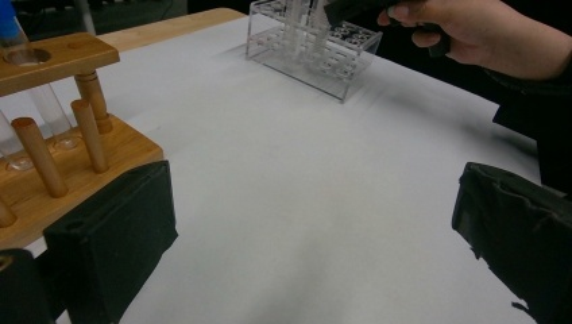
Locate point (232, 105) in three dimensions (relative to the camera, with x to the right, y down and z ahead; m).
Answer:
(-0.058, -0.062, 0.324)

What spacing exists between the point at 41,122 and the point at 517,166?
49.3 cm

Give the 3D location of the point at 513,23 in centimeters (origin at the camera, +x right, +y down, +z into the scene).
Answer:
(22.9, -13.8, 29.0)

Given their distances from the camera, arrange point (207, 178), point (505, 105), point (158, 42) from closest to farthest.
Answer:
point (207, 178)
point (505, 105)
point (158, 42)

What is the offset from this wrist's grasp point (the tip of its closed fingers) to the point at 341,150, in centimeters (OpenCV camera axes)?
(4.8, -1.8, 18.9)

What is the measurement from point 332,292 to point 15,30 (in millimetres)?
239

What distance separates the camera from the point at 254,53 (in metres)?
0.42

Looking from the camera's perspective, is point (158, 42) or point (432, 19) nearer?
point (432, 19)

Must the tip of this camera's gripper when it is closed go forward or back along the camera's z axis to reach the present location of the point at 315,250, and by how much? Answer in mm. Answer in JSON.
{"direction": "forward", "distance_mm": 99}

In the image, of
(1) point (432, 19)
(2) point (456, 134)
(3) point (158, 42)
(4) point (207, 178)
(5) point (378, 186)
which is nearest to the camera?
(4) point (207, 178)

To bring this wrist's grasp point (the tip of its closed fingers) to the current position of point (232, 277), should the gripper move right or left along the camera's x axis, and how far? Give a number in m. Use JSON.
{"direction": "left", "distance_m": 0.044}

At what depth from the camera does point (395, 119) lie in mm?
366

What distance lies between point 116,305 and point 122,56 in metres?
0.38

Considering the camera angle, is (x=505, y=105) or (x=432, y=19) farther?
(x=505, y=105)

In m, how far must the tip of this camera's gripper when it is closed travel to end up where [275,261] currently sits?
0.11

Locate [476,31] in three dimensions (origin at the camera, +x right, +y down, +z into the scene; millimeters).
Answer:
(199, -135, 301)

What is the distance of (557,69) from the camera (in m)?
0.29

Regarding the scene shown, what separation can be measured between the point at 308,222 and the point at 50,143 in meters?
0.20

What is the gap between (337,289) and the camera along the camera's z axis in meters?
0.19

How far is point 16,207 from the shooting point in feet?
0.58

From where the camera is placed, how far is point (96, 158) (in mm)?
198

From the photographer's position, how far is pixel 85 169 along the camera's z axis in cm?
20.8

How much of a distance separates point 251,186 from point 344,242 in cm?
8.6

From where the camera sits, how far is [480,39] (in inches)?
12.04

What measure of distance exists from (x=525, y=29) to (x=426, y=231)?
231 mm

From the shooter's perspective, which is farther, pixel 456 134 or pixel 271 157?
pixel 456 134

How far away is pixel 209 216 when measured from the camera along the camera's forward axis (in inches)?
8.49
